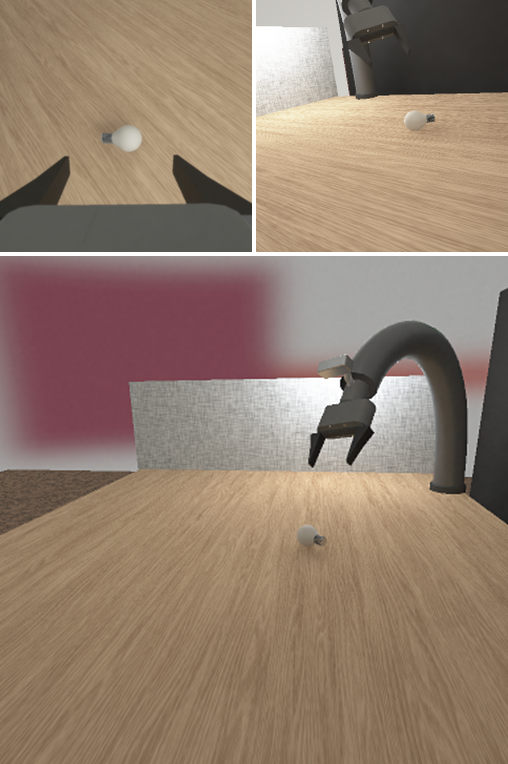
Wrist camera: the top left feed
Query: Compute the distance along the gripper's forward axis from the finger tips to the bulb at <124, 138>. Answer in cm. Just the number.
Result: 12.0
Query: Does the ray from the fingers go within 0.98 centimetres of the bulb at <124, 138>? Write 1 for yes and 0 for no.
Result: 0
